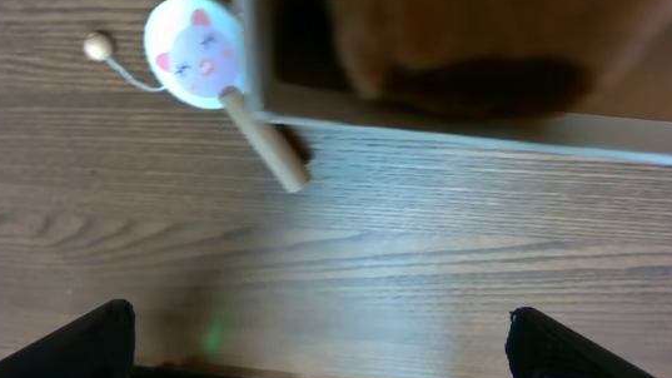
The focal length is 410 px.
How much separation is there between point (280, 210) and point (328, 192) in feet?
0.11

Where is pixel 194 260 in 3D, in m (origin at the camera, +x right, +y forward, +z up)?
(-0.098, 0.280, -0.050)

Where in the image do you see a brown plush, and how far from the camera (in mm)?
[487,26], 60 mm

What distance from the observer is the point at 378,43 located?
0.220 feet

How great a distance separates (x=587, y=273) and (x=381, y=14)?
0.24 meters

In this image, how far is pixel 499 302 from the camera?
0.27 m

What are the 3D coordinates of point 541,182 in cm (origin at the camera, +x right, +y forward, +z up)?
(10.2, 20.5, 0.4)

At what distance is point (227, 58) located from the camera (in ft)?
0.56

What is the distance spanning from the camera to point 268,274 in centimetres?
27.9

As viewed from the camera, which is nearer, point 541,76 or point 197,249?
point 541,76

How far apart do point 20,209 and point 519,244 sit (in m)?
0.32

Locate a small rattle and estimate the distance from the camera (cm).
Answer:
[194,53], 17.1 cm

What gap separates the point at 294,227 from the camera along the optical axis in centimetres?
24.6

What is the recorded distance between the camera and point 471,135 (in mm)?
77

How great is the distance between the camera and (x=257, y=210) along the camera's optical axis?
241mm

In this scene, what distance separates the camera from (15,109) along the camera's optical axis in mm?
214

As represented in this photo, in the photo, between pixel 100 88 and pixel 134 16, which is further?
pixel 100 88

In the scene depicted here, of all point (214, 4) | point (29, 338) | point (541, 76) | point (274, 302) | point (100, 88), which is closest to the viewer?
point (541, 76)

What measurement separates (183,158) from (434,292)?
0.584ft
